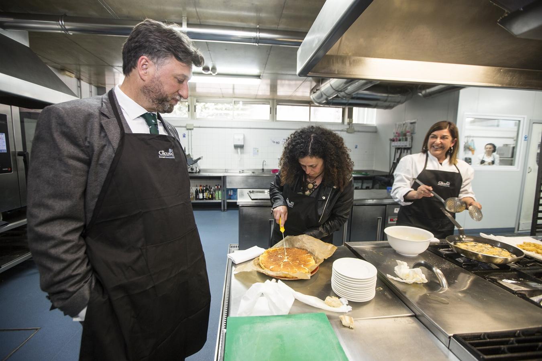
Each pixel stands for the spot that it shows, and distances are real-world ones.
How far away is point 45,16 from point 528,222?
306 inches

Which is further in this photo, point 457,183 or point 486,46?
point 457,183

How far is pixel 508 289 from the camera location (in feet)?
3.26

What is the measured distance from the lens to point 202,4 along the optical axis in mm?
2502

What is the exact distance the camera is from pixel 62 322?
2094 millimetres

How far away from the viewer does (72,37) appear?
3131 mm

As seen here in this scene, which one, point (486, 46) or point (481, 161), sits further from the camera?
point (481, 161)

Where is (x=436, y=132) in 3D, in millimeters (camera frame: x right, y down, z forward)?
(1412, -406, 2039)

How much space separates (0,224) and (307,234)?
2.87 m

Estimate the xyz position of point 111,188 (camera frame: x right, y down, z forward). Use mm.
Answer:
(-568, 29, 853)

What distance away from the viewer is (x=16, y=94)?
2.09 m

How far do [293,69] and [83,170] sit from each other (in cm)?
394

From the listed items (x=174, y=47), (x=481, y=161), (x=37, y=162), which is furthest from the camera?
(x=481, y=161)

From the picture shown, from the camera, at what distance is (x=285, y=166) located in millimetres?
1832

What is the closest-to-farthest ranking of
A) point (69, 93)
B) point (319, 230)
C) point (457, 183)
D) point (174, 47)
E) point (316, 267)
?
point (174, 47), point (316, 267), point (319, 230), point (457, 183), point (69, 93)

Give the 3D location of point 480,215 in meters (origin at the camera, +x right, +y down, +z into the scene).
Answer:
(1.57, 0.27, 1.79)

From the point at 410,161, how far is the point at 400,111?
392cm

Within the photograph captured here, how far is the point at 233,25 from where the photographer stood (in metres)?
2.96

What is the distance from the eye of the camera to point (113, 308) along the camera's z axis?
866mm

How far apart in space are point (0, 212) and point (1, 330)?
119 cm

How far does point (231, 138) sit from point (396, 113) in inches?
158

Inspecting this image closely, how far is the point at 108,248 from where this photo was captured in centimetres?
87

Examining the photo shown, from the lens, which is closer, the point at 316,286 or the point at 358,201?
the point at 316,286
